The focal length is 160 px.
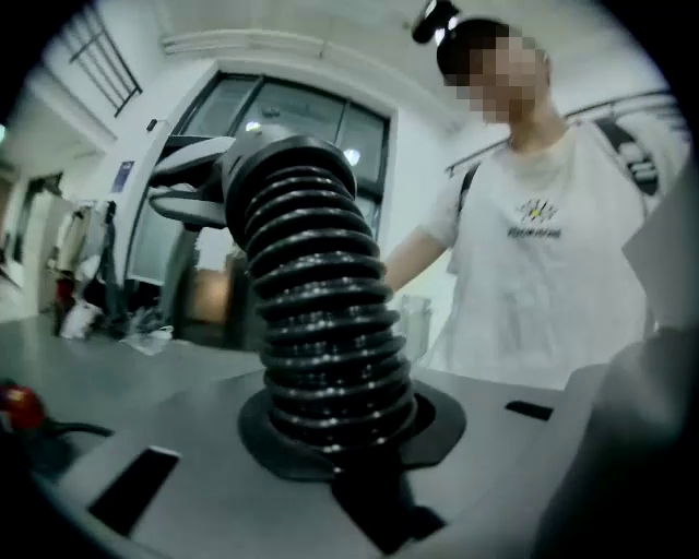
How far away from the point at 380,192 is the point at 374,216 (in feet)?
1.472

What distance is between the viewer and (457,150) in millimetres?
2774

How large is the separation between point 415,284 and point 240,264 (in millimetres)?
2646

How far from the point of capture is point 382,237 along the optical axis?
2547 mm

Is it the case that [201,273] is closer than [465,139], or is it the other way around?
[201,273]

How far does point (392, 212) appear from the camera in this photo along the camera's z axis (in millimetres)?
2466

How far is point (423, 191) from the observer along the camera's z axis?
2704 millimetres

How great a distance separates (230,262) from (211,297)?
1.766 ft

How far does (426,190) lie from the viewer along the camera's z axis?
2.734m

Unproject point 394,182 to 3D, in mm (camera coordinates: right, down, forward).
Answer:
(764, -1542, 2461)

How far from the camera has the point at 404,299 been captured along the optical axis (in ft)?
8.328

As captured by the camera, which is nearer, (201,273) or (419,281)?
(201,273)

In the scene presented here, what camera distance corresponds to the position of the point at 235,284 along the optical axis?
1921 millimetres

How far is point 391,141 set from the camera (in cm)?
263.0

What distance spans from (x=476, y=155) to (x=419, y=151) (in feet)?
3.809

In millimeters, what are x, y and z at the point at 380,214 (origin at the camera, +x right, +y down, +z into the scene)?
(555, -1066, 2722)

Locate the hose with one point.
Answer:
(322, 329)
